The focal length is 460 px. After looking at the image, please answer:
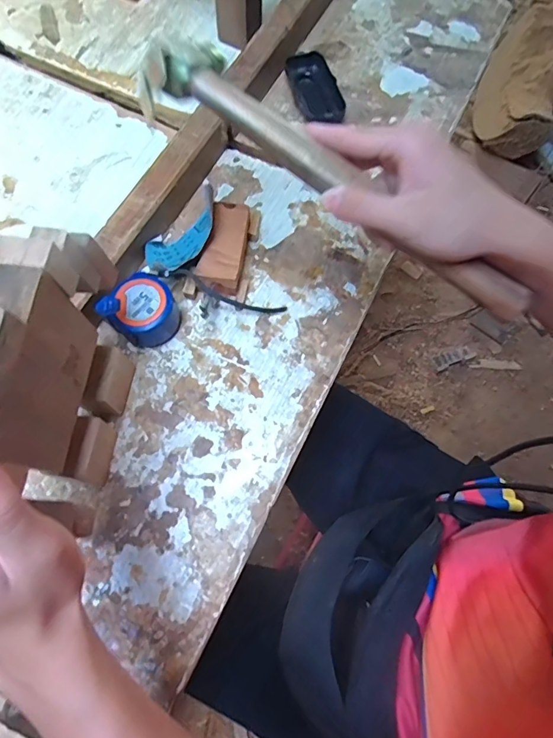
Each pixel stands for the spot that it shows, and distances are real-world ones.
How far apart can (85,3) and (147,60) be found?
0.494 feet

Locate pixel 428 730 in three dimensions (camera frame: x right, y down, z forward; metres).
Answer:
(0.119, 0.283, 0.359)

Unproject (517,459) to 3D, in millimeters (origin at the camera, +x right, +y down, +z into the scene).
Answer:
(629, 237, 1196)

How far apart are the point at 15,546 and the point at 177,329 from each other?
0.961 feet

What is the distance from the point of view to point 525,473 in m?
1.184

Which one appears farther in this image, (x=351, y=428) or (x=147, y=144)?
(x=351, y=428)

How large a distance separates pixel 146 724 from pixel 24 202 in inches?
20.20

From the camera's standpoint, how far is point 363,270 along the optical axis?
0.495m

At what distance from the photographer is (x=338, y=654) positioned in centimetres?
43.6

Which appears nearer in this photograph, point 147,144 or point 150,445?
point 150,445

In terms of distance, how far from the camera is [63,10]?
64.4 centimetres

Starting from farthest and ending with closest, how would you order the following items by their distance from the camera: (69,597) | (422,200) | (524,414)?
(524,414) > (422,200) > (69,597)

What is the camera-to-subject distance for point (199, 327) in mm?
464

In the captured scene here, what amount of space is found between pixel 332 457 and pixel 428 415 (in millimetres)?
637

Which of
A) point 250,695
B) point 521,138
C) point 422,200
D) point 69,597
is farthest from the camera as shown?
point 521,138

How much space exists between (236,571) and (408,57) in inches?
26.67

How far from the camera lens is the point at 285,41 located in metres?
0.575

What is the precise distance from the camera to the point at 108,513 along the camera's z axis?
0.398 m

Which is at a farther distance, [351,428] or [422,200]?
[351,428]

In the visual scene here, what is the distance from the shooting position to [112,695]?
0.244 m

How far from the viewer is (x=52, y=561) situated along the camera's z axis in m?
0.210

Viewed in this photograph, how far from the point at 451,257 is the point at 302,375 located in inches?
7.27

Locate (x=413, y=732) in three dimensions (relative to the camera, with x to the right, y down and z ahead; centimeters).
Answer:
(11.4, 30.1, 38.1)
